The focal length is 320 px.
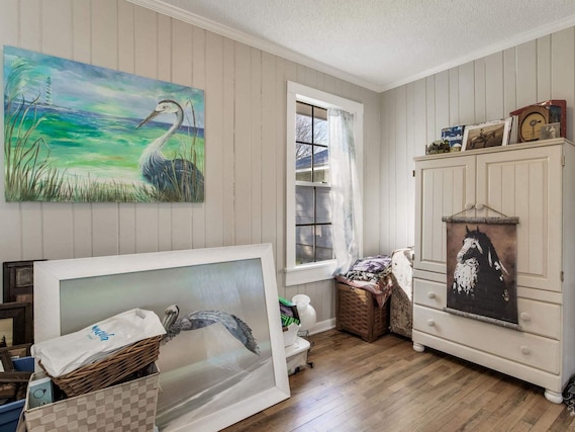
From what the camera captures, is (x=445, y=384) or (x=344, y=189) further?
(x=344, y=189)

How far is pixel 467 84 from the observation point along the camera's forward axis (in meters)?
2.91

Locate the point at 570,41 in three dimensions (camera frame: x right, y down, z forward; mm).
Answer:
(2098, -1288, 2306)

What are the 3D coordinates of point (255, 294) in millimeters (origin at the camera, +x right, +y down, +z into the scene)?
(-215, 532, 2191)

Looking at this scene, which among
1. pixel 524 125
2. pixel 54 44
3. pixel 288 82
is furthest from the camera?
pixel 288 82

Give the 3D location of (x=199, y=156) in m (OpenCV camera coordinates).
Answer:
(-0.64, -0.44, 2.40)

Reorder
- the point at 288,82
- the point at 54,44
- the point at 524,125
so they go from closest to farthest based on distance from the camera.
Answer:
the point at 54,44
the point at 524,125
the point at 288,82

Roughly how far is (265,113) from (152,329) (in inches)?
74.7

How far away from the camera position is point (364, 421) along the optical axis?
6.00ft

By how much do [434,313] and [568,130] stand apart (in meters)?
1.72

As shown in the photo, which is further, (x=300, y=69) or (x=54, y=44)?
(x=300, y=69)

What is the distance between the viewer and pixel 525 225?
6.82 ft

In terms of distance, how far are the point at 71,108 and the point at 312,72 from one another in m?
2.01

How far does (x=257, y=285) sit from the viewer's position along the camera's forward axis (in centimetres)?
222

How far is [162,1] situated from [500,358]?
3354mm

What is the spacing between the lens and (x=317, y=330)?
124 inches

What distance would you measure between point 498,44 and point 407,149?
1.17 metres

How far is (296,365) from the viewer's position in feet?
7.84

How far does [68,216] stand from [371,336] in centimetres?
253

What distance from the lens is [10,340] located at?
1.68 metres

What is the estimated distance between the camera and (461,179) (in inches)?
95.2

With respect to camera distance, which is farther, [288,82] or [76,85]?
[288,82]

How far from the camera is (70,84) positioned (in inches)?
76.1
